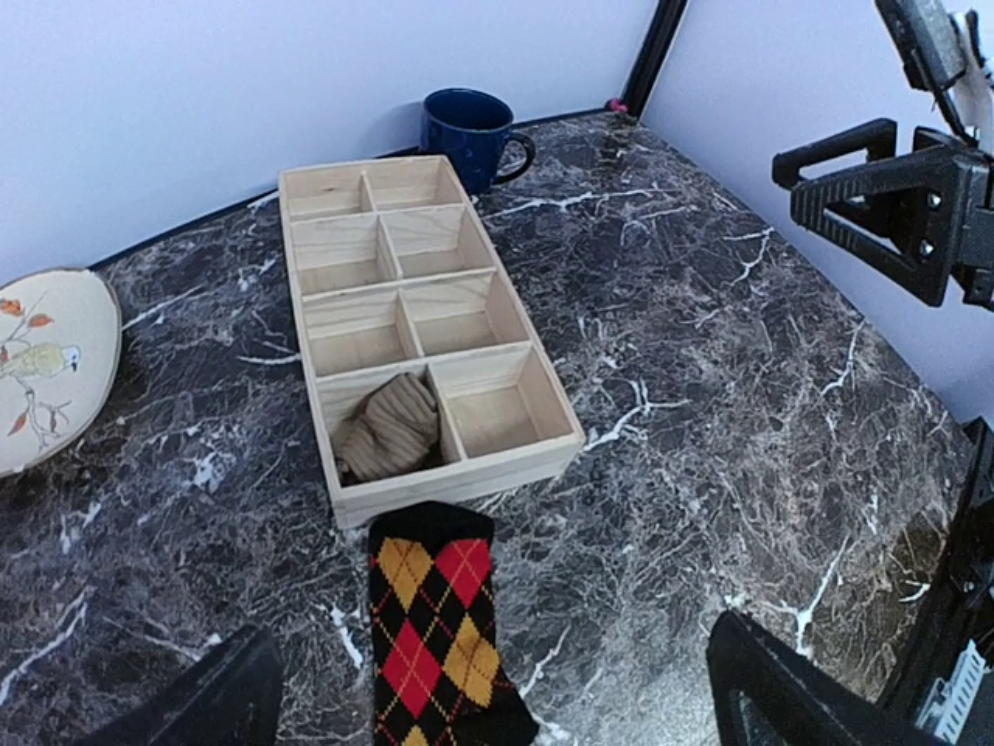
Input: For alignment with the argyle sock at (446,692), how much vertical motion in the tool frame does the gripper need? In millimeters, please. Roughly is fine.
Output: 191 down
Input: Checking alignment with the argyle sock at (446,692): does the arm go left or right?
Output: left
Input: The gripper needs to line up with the wooden tray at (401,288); what side-to-side move does that take? In millimeters, please. Roughly is fine.
Output: 65 left
Input: Project the fingertip-to-argyle sock at (446,692) vector onto the approach axis: how long is it? In millimeters, please. Roughly is fine. Just the number.
Output: 111
Input: How far must the jaws travel forward to reach the level of the wooden tray? In millimeters, please. Roughly is fine. Just the number.
Output: 314
